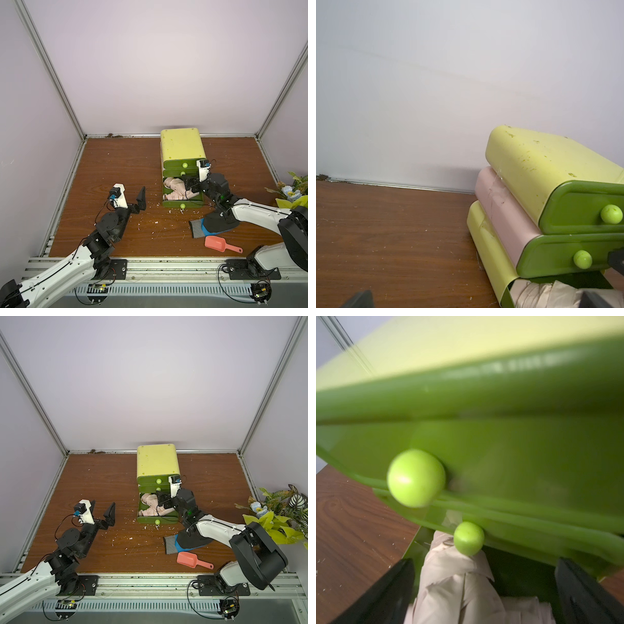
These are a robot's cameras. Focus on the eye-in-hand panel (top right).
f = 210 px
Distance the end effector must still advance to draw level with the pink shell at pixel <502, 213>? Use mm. 203 mm
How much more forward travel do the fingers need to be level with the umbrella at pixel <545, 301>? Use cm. 11.8 cm
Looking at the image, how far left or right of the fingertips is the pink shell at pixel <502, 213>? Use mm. 49 mm to the right
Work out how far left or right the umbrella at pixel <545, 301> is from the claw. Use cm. 9.8 cm to the right
